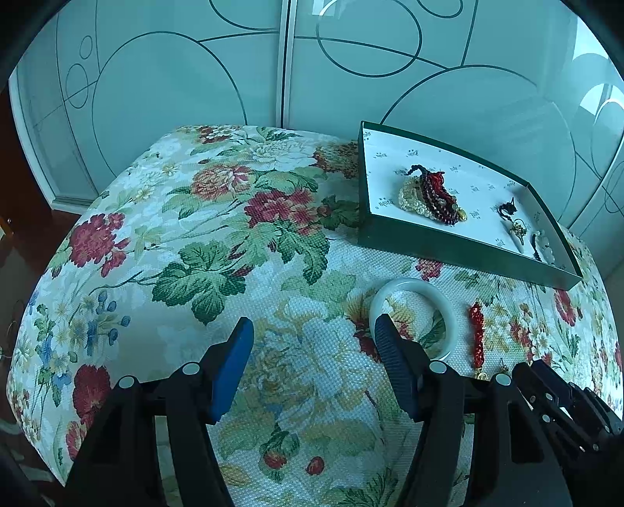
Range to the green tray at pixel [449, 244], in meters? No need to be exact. 0.17 meters
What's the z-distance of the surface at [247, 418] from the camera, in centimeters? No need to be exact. 11 centimeters
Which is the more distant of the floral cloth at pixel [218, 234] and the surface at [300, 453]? the floral cloth at pixel [218, 234]
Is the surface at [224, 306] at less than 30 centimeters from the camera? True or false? true
